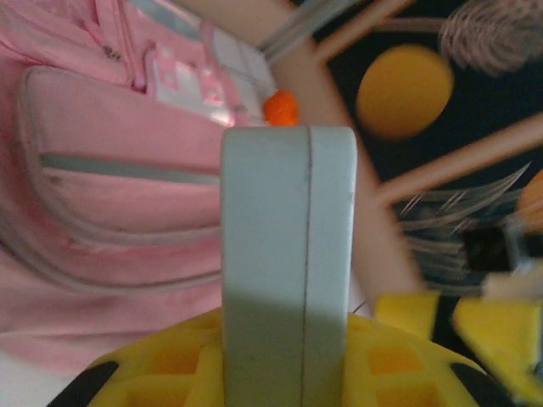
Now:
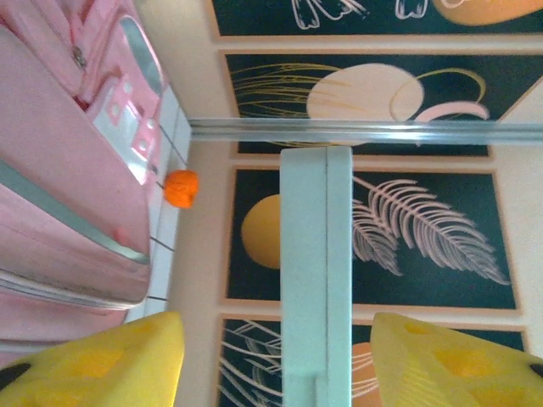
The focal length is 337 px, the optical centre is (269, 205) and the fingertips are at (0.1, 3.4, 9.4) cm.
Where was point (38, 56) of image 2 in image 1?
[79, 72]
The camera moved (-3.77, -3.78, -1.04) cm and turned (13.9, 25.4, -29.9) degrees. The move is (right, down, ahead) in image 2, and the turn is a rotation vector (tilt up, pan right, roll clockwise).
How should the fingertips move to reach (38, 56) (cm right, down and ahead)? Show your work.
In image 1: (79, 72)
Lens distortion: small
Corrected for the turn = (79, 72) rotated by (-13.9, -25.4, 29.9) degrees = (-35, -10)
Shift in x = -35 - 38 = -73 px
Pixels from centre = -35 - 269 = -304 px
Depth = (focal length * move right - pixels from centre * move ahead) / shift = (337 * (-3.77) - (-304) * (-1.04)) / (-73) = (-1270.49 - 316.16) / (-73) = -1586.65 / (-73) = 21.7 cm
Right of the camera ≈ -15.1 cm
Down from the camera ≈ -9.8 cm
Offset = (right, down, depth) - fingertips = (-15.1, -9.8, 21.7) - (0.1, 3.4, 9.4) = (-15.2, -13.2, 12.3) cm
Between the fingers? no
